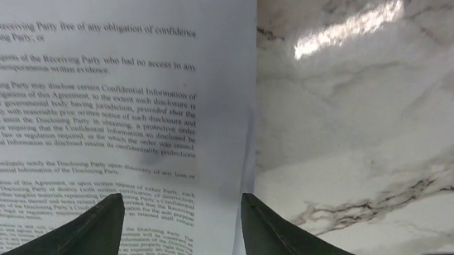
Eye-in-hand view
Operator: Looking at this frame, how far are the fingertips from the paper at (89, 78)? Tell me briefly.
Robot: The paper at (89, 78) lies roughly 6.7 centimetres from the fingertips.
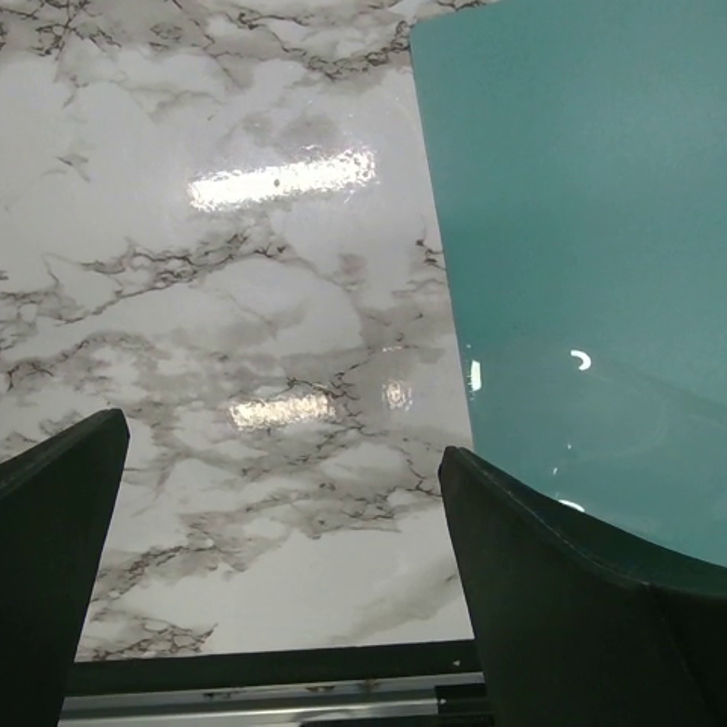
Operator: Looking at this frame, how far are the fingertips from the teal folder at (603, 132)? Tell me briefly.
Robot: The teal folder at (603, 132) lies roughly 22.3 centimetres from the fingertips.
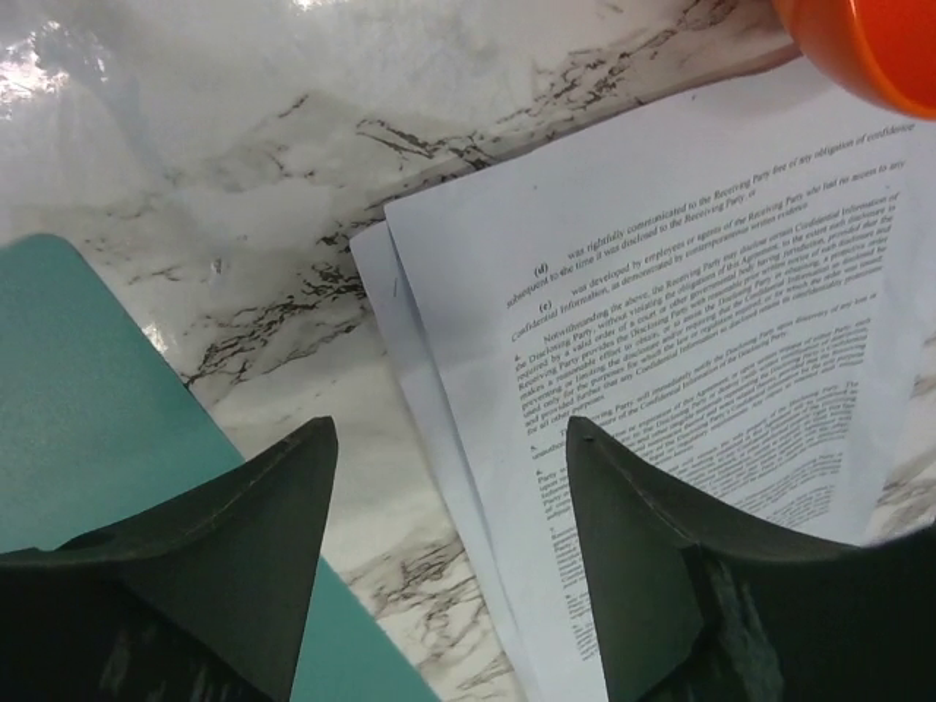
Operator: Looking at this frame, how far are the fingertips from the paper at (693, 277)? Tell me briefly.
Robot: The paper at (693, 277) lies roughly 11.1 centimetres from the fingertips.
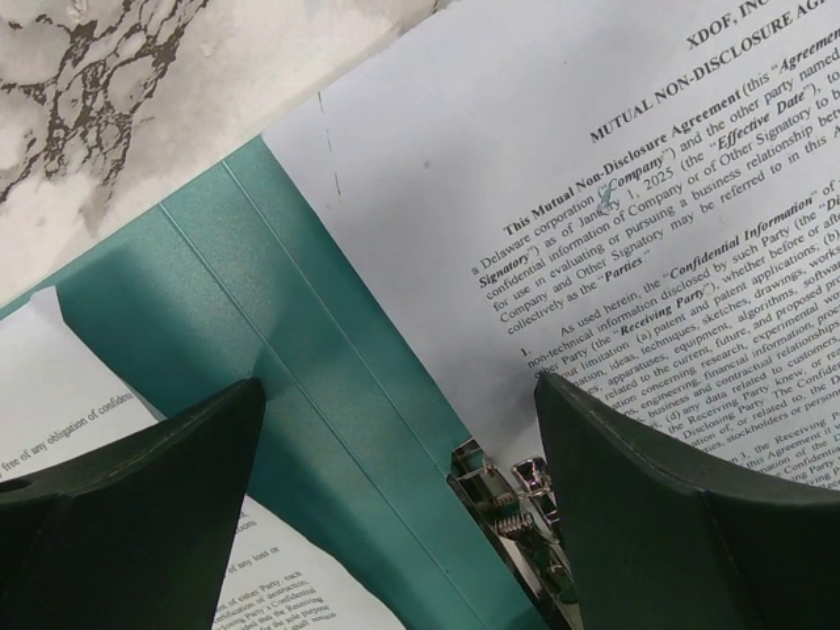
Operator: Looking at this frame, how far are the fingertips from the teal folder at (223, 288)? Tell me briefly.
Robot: The teal folder at (223, 288) lies roughly 5.7 centimetres from the fingertips.
